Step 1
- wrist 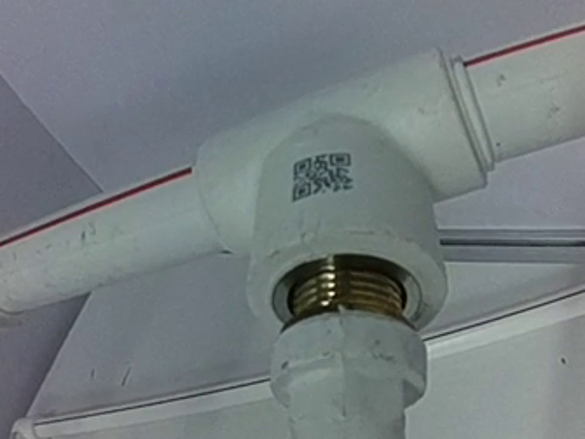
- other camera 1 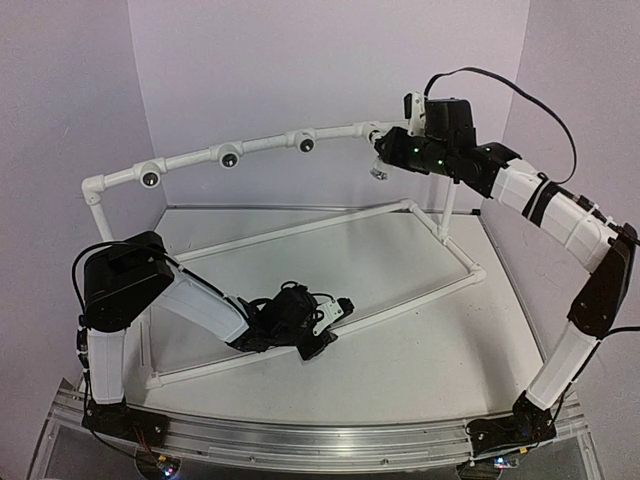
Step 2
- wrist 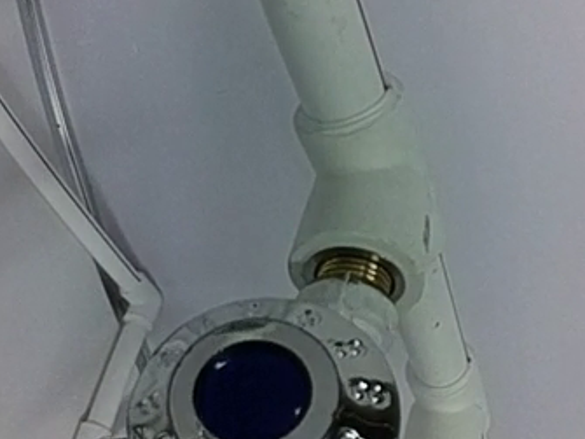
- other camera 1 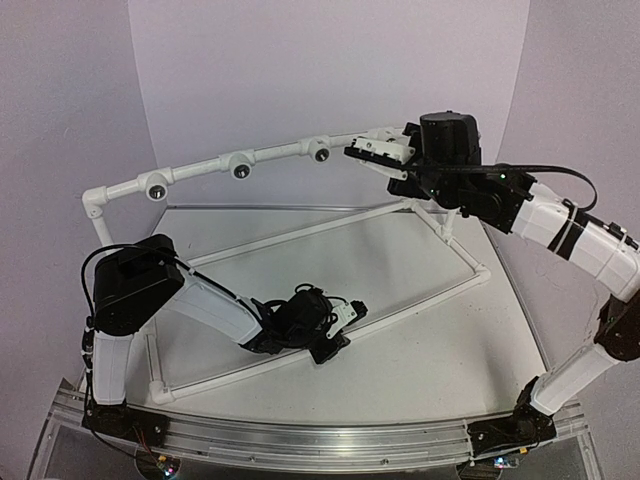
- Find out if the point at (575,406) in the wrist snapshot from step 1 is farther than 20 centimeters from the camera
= yep
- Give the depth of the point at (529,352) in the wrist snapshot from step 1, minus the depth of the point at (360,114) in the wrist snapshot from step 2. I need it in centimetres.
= 32.6
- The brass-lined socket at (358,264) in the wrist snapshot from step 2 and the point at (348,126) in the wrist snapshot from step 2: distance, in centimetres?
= 3.7
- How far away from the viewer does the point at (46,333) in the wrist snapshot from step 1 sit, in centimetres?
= 80.4
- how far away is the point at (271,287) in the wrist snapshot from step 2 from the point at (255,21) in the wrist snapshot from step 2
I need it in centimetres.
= 25.9
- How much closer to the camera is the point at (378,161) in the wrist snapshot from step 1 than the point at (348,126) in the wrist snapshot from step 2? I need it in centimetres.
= 4.5
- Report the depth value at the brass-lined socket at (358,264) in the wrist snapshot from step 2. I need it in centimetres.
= 16.0
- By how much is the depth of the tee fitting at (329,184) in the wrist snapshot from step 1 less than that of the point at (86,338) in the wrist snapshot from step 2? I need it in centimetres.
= 47.3
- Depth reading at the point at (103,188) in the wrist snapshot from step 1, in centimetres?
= 88.5
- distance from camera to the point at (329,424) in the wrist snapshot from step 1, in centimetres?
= 9.0
